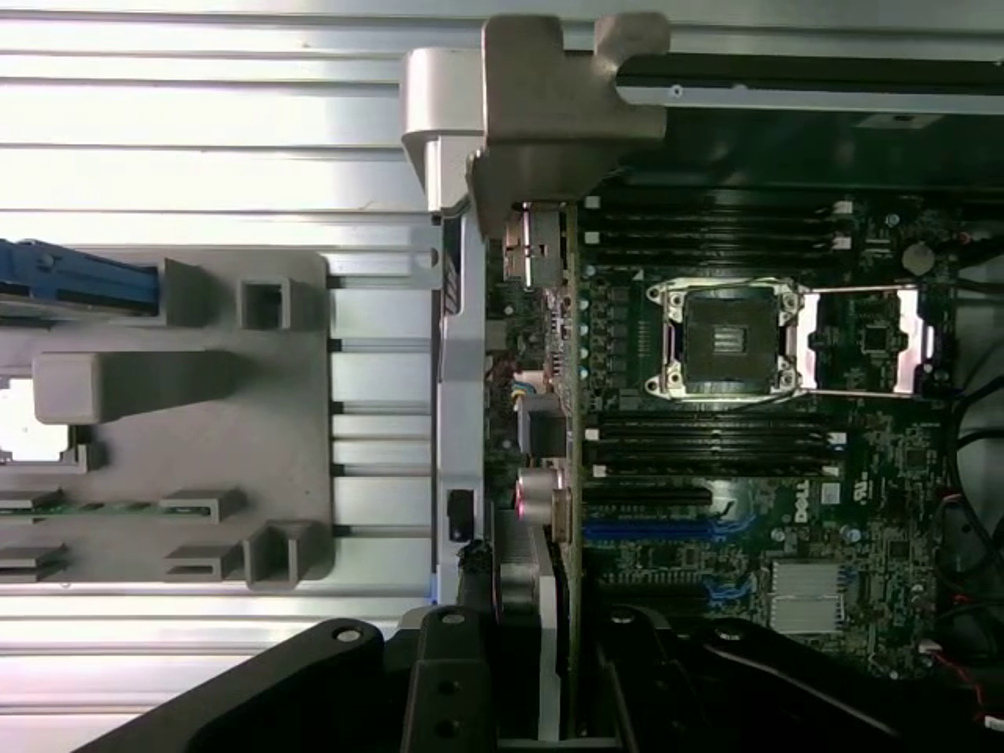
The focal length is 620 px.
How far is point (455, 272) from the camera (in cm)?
23.6
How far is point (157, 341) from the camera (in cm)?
38.1
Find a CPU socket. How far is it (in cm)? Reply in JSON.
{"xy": [730, 338], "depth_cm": 37.2}
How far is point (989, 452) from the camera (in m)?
0.40
